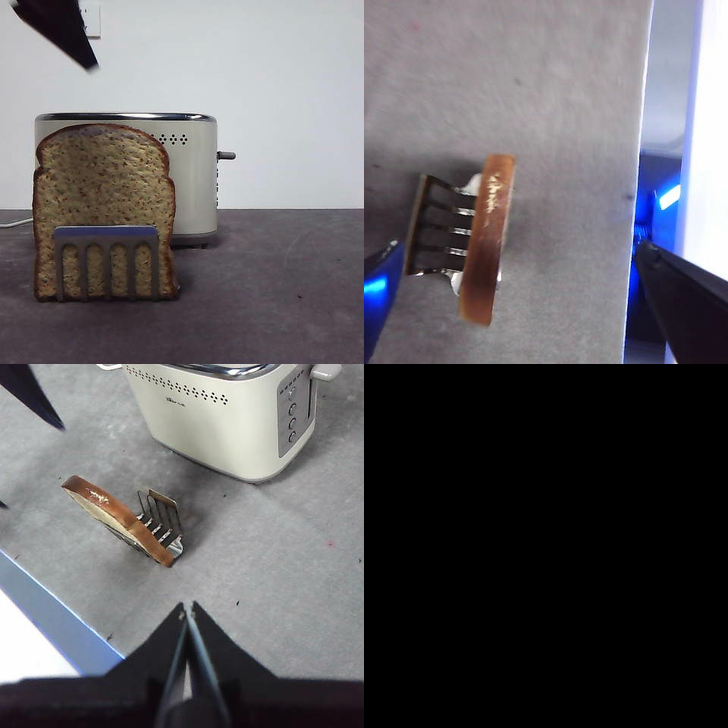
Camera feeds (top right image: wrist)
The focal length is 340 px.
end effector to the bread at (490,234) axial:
4.6 cm
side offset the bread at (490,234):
1.6 cm left
